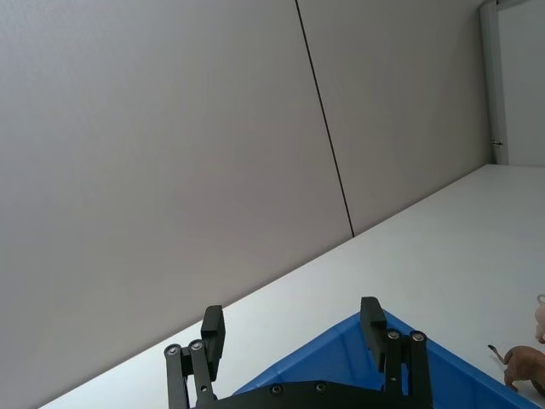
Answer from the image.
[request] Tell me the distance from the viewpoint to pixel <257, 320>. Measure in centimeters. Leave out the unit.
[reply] 49.4
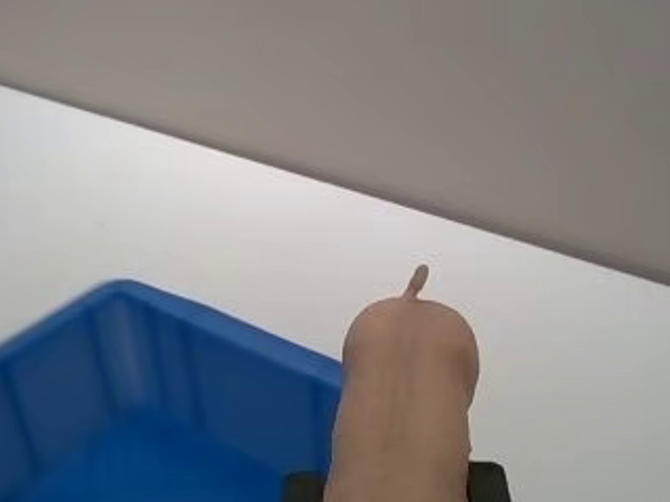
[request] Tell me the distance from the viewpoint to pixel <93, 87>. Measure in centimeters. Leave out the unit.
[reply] 76.6
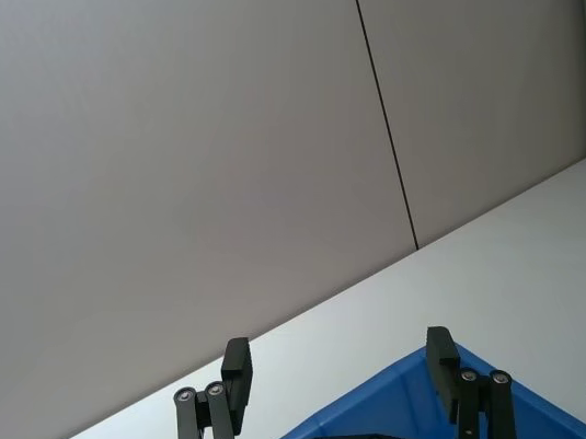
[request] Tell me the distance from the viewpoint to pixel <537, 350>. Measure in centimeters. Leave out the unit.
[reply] 39.5
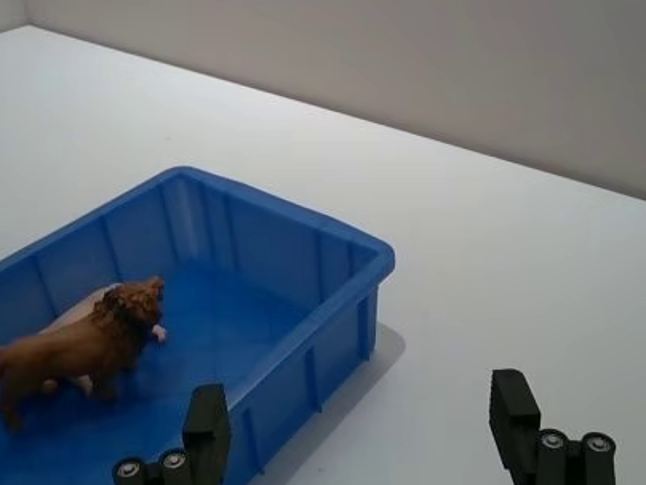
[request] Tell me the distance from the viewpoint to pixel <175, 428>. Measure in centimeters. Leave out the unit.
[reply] 34.0
